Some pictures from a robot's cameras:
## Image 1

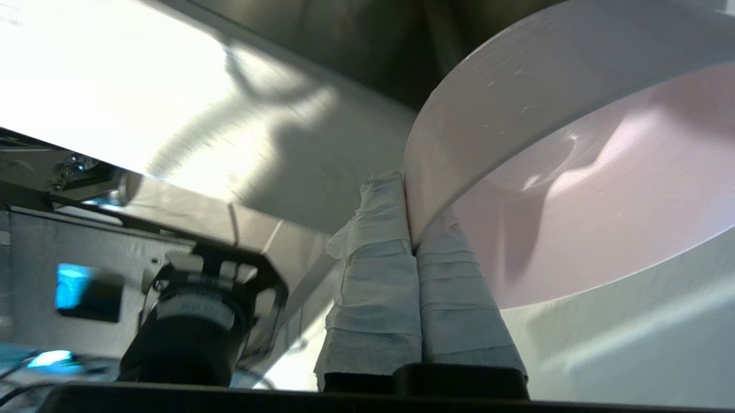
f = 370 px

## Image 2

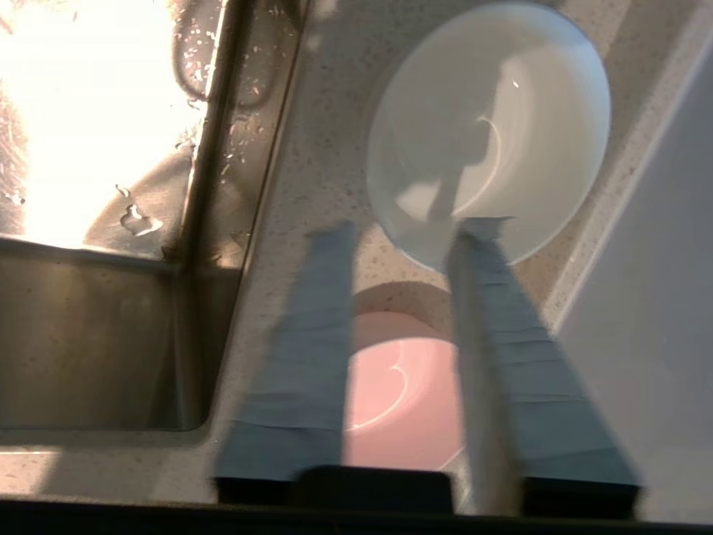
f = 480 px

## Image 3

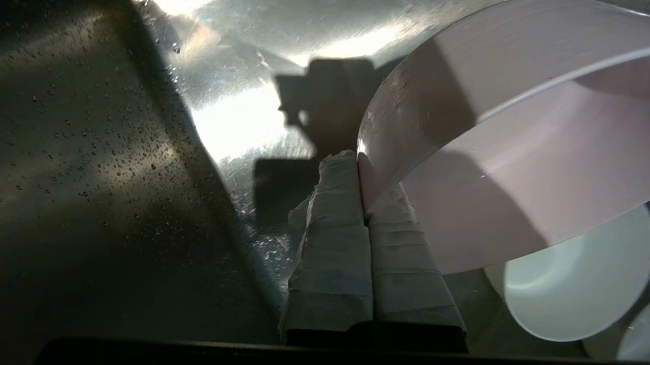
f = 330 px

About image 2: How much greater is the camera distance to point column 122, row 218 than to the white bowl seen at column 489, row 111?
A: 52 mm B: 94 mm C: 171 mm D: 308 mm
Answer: C: 171 mm
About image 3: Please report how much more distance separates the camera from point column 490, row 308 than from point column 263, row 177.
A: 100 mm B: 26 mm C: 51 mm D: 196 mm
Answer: C: 51 mm
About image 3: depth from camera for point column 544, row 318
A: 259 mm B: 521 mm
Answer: A: 259 mm
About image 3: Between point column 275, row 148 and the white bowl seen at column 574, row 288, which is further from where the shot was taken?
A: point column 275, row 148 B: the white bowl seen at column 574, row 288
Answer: B: the white bowl seen at column 574, row 288
